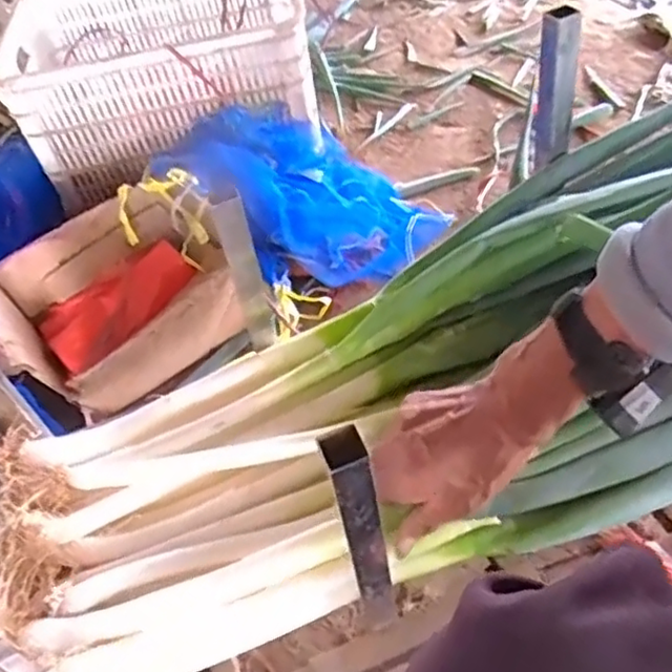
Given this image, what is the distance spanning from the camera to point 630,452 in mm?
543

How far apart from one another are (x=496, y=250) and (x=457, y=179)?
2.658ft

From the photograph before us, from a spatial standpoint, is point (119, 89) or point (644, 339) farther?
point (119, 89)

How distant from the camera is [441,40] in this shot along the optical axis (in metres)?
1.916

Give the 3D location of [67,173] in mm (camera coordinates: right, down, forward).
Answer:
(-518, -313, 1309)

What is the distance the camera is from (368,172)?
4.288ft

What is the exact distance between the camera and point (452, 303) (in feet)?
2.114

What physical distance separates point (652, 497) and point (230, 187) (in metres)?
0.817

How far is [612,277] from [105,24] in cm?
144.4

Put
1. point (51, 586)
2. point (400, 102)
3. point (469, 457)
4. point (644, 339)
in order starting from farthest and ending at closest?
point (400, 102) → point (51, 586) → point (469, 457) → point (644, 339)

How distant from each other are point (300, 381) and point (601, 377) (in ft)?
0.993

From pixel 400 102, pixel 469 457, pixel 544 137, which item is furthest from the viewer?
pixel 400 102

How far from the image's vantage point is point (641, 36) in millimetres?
1805

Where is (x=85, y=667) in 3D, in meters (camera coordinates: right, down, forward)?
(-0.189, 0.250, 0.512)

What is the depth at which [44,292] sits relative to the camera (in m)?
1.068

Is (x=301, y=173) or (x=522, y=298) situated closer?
(x=522, y=298)

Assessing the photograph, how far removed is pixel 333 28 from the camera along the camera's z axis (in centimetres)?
188.5

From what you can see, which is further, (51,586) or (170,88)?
(170,88)

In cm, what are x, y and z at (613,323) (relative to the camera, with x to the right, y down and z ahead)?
(16.7, -0.7, 40.8)

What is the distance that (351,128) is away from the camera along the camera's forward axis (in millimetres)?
1577

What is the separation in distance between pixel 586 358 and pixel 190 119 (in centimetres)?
103.9

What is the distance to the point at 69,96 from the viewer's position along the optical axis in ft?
3.968

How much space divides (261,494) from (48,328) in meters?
0.629
